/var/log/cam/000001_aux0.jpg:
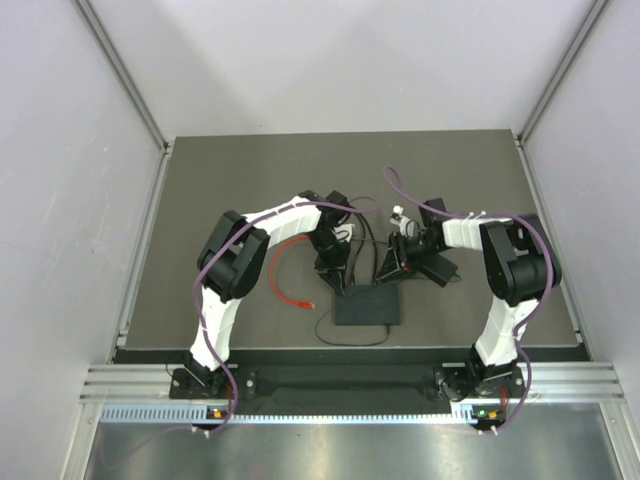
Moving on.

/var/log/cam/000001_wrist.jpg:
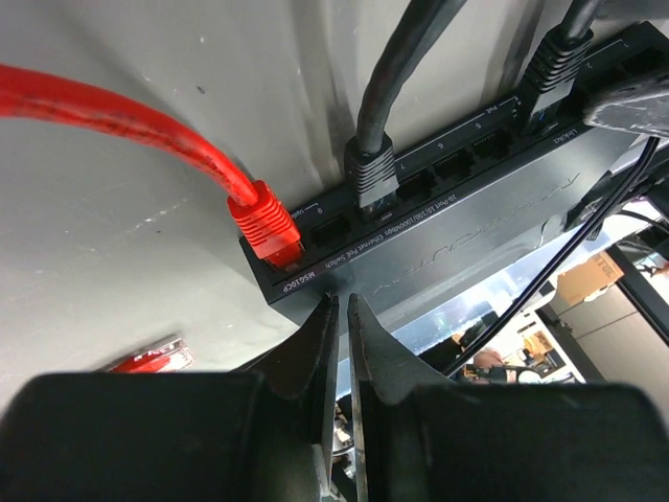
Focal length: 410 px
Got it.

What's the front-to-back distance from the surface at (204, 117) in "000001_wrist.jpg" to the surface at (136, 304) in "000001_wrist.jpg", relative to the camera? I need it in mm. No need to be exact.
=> 52
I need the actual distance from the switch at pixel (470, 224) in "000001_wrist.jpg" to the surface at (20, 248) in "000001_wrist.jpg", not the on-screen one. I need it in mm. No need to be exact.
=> 134
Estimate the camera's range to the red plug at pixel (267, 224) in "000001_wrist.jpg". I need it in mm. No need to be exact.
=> 102
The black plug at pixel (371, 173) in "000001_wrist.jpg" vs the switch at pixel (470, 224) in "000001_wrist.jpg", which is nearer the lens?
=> black plug
